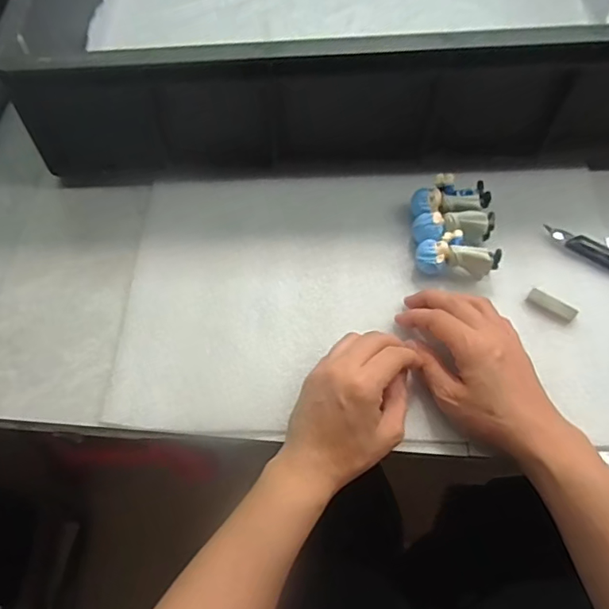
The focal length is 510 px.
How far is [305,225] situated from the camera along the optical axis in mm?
473

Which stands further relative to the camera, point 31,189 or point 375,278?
point 31,189

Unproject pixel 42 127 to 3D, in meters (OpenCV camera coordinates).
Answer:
(-0.234, -0.154, 0.448)

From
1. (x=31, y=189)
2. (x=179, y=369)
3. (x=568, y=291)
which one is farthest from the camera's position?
(x=31, y=189)

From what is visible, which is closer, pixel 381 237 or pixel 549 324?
pixel 549 324

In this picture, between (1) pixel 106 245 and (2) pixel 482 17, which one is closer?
(1) pixel 106 245

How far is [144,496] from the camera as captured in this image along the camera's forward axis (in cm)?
102.7

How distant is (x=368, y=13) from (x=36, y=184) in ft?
1.388

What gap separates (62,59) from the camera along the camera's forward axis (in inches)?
15.85

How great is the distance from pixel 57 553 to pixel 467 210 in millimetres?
901

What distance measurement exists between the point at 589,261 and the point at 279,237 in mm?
258

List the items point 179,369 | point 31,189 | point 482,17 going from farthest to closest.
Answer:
point 482,17, point 31,189, point 179,369

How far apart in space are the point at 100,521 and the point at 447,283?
2.923ft

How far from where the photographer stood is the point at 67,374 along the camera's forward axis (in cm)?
39.4

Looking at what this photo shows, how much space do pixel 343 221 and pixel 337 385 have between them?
194mm

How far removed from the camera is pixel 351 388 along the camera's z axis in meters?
0.326

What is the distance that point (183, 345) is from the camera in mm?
405

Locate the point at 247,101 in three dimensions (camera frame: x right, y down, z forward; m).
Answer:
(-0.050, -0.165, 0.437)

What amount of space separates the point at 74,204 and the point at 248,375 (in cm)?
25.7

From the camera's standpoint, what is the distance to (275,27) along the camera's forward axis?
0.620 metres

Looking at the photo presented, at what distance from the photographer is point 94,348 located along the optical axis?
0.405 m

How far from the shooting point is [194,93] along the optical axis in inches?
16.77

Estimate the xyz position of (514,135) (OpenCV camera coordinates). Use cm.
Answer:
(18.1, -14.5, 48.6)
